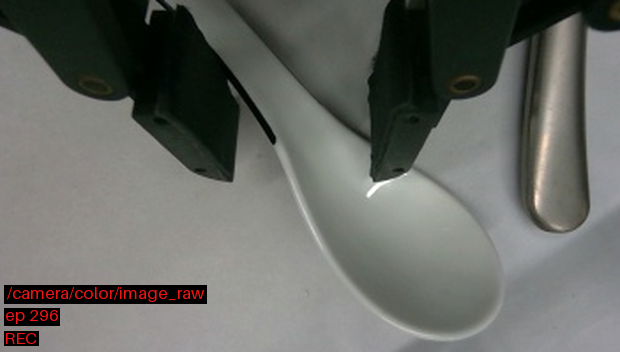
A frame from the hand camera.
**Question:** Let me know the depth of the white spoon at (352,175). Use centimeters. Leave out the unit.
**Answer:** 9.3

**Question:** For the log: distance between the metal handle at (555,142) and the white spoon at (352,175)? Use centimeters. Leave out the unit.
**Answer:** 5.9

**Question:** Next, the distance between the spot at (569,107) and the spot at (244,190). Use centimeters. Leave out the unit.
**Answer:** 9.4

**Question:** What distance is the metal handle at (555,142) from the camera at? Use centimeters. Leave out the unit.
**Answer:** 10.2

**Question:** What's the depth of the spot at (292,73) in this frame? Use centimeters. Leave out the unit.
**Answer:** 10.9

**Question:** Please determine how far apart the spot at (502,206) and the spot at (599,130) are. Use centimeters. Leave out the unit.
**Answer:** 3.4

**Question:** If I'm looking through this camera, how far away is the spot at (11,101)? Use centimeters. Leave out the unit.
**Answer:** 11.8

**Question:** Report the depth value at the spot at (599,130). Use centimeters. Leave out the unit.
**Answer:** 10.4

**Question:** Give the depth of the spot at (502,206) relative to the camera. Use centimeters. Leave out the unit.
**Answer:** 10.9

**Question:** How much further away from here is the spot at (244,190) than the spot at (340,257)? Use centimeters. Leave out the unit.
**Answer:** 2.8

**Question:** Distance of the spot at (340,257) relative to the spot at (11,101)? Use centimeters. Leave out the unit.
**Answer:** 10.7

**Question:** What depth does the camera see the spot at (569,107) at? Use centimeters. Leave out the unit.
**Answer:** 9.9

